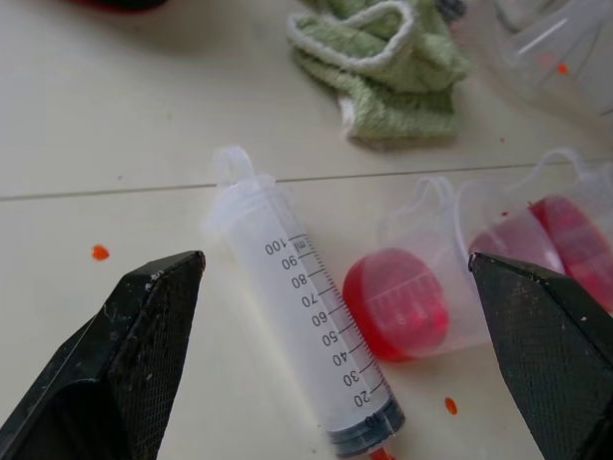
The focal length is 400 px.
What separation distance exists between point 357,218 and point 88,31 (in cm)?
19.8

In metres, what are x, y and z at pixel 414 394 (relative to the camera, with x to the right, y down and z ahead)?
(0.062, 0.095, 0.227)

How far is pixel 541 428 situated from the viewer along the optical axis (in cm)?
7.3

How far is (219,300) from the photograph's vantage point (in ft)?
0.639

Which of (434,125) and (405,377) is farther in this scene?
(434,125)

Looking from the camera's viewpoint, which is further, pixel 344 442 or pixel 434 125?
pixel 434 125

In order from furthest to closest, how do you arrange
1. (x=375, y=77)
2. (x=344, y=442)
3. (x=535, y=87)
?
(x=535, y=87), (x=375, y=77), (x=344, y=442)

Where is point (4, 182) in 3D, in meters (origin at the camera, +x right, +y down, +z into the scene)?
(-0.131, -0.021, 0.168)

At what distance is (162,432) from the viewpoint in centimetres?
7.4

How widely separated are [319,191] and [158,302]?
198 millimetres

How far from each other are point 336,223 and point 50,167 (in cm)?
16.1

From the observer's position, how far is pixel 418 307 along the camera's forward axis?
0.198 metres

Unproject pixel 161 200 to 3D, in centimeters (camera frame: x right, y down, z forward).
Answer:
(-7.5, -1.5, 20.2)

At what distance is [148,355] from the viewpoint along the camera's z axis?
0.222 ft

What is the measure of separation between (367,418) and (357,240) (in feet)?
0.375

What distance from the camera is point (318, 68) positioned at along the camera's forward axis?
29.9 cm

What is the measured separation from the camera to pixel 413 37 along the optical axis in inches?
11.53

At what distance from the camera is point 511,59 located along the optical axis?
525 millimetres

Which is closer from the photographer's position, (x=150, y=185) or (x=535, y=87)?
(x=150, y=185)

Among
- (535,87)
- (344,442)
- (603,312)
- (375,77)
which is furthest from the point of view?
(535,87)

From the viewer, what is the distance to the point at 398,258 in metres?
0.214

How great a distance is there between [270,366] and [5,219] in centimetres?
13.3

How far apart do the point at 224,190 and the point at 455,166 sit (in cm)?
24.3
